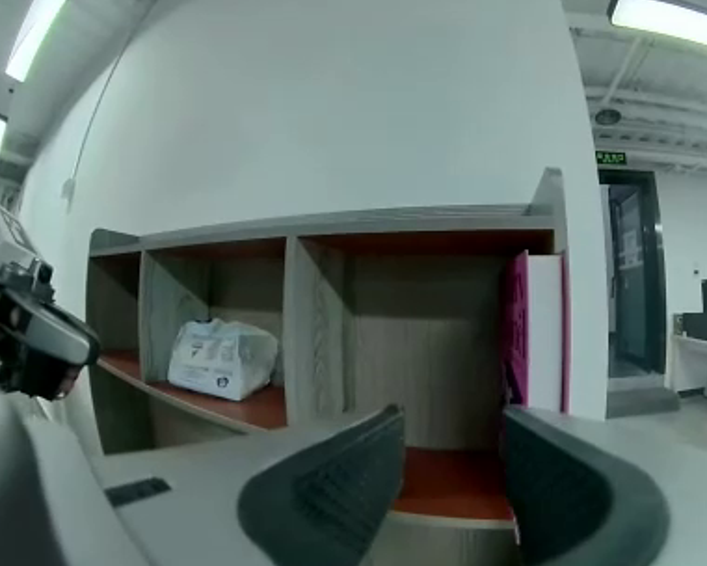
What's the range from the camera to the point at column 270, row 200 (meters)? 0.475 meters
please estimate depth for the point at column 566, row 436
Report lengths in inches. 2.4 inches
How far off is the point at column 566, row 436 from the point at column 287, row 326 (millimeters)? 260 millimeters
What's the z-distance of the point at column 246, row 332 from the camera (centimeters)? 41.9 centimeters
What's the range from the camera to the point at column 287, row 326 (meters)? 0.288 meters
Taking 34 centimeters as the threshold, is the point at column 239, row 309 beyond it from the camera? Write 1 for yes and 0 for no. 1
